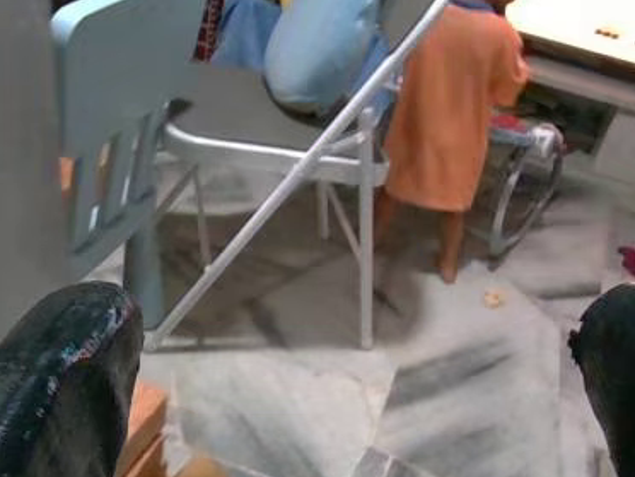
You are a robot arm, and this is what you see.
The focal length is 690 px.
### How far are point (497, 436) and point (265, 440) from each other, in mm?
401mm

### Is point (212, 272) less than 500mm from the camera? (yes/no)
No

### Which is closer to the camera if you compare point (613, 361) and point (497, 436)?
Point (613, 361)

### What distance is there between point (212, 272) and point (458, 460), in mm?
500mm

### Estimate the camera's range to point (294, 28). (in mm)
1183mm

